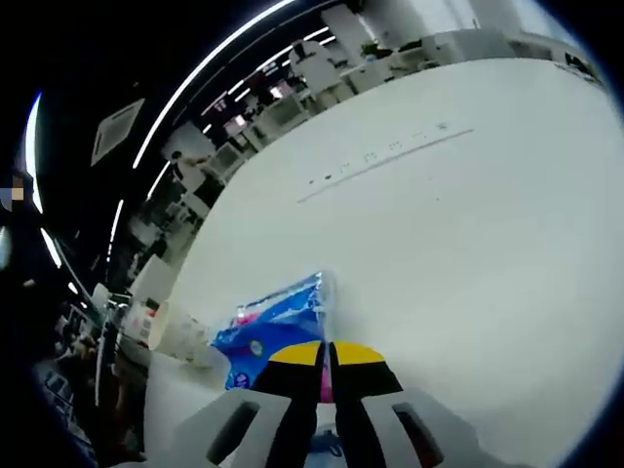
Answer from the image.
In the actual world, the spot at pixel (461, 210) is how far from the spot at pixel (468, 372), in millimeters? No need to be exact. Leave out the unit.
133
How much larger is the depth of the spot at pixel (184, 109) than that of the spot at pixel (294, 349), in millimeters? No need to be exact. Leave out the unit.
3093
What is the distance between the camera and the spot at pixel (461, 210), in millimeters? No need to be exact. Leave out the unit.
152
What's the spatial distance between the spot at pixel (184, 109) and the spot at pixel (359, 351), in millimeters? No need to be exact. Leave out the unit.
5405
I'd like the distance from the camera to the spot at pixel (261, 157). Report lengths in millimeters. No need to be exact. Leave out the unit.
746
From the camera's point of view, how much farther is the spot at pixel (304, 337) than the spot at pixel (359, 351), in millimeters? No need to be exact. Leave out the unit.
46
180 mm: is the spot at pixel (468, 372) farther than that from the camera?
nope
